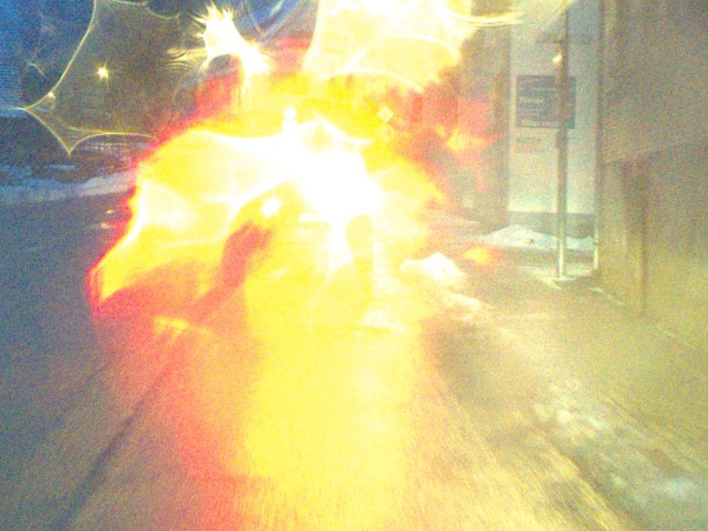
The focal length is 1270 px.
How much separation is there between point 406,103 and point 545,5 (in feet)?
89.1

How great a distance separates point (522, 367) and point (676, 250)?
2654 mm

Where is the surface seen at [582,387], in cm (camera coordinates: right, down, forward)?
(158, 80, 893)

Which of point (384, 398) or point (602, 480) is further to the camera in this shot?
point (384, 398)

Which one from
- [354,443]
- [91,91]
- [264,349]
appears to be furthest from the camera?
[91,91]

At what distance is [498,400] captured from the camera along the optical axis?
9056 mm

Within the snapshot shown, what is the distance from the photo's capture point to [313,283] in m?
17.4

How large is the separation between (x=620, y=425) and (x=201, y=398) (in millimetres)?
3034

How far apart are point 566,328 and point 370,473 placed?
5395mm

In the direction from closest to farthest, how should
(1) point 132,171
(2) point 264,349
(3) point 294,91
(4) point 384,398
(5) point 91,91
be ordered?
(4) point 384,398 → (2) point 264,349 → (1) point 132,171 → (3) point 294,91 → (5) point 91,91

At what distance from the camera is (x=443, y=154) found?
43.5m

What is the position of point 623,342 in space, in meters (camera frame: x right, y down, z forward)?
(2.33, 0.63, 11.14)

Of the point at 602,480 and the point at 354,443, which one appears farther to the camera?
the point at 354,443

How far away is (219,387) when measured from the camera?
954 cm

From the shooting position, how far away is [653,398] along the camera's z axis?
8.53 metres

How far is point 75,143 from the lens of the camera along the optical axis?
75603 millimetres

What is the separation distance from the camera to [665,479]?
6.54 m

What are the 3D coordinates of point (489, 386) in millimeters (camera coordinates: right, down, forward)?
(1039, 876, 9853)

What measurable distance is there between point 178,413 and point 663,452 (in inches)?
128

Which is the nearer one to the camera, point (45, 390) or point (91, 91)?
point (45, 390)

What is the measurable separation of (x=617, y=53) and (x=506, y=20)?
1189 centimetres

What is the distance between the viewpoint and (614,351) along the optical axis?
10.5 meters

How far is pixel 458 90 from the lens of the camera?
4385cm
